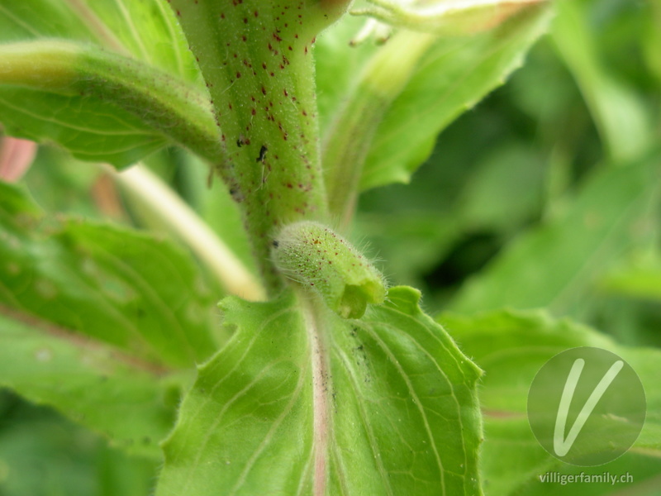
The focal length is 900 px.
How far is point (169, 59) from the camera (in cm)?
10.3
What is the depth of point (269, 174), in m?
0.095
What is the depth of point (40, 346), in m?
0.118
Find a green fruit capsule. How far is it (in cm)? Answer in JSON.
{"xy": [328, 267], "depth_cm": 8.7}
